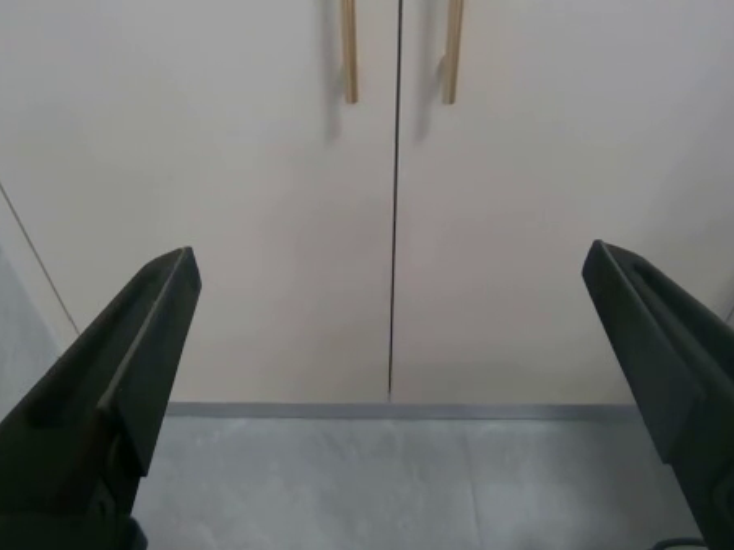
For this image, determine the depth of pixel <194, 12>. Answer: Estimated at 41 cm.
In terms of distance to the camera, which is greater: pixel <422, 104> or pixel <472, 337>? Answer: Pixel <472, 337>.
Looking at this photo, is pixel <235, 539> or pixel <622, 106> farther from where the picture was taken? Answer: pixel <235, 539>
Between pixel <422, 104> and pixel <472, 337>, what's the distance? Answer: roughly 31 cm
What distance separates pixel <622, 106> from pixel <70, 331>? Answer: The distance is about 66 cm.
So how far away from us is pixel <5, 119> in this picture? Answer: Roughly 47 cm from the viewpoint.
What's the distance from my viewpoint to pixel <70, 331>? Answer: It's roughly 65 cm from the lens.
